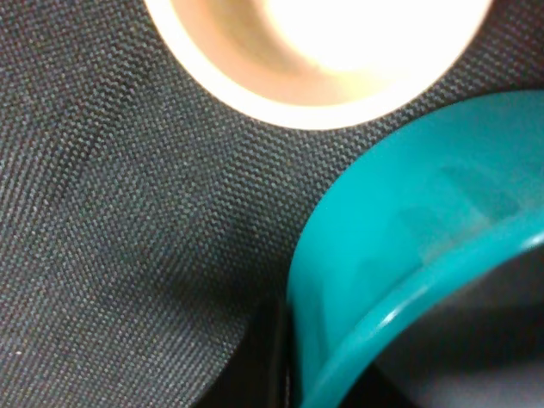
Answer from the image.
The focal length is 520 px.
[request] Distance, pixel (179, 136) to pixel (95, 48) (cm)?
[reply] ~2.8 centimeters.
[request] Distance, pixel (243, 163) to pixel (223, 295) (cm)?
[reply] ~4.0 centimeters.
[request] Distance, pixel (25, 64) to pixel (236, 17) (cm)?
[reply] ~5.3 centimeters.
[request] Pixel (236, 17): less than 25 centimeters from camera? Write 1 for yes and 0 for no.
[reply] 1
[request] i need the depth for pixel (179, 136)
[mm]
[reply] ~130 millimeters.
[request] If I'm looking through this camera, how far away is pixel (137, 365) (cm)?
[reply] ~15.8 centimeters.
